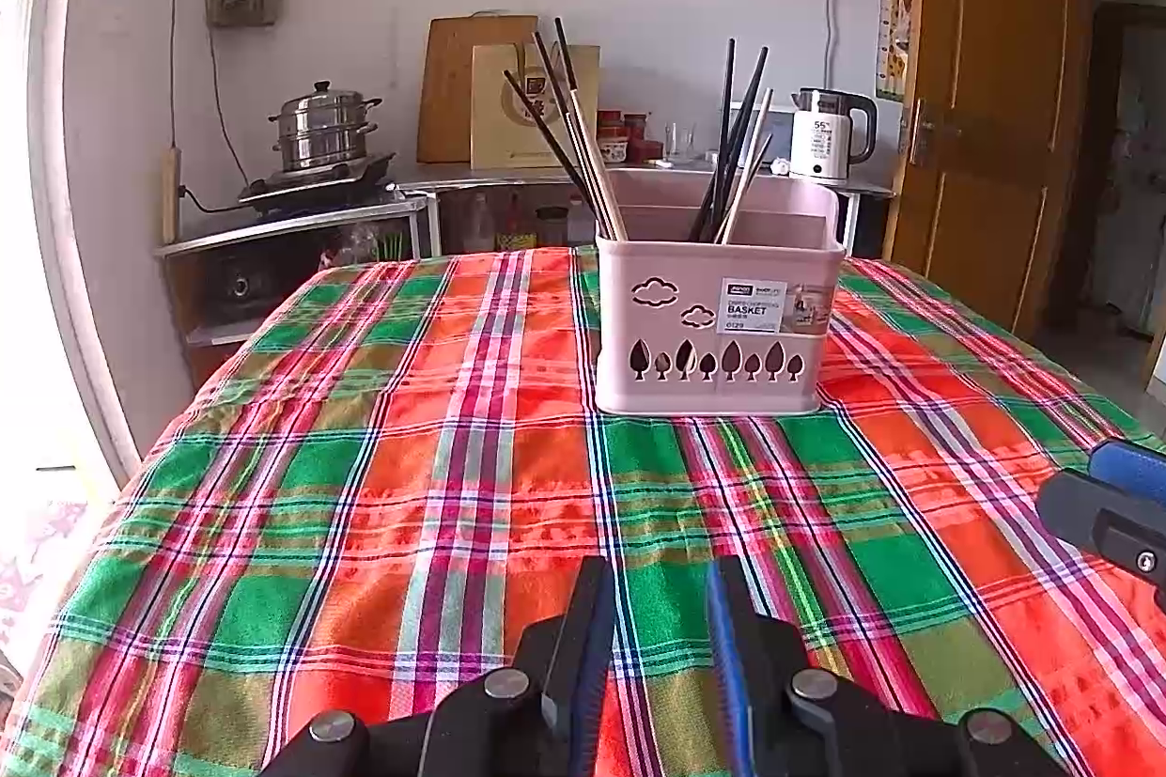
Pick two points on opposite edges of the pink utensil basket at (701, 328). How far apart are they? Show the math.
True size ≈ 13.9 cm
Opposite edges: (600, 292), (833, 294)
Size in the image = √((833 − 600)² + (294 − 292)²) = 233 px
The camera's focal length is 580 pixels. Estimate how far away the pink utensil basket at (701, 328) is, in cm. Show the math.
Depth = focal length × true size / size in the image = 580 × 13.9 / 233 = 34.6 cm
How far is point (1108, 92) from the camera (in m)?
2.107
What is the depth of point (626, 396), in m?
0.360
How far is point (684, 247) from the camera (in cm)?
30.9
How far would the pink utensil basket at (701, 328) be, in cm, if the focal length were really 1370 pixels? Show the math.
Depth = focal length × true size / size in the image = 1370 × 13.9 / 233 = 81.7 cm
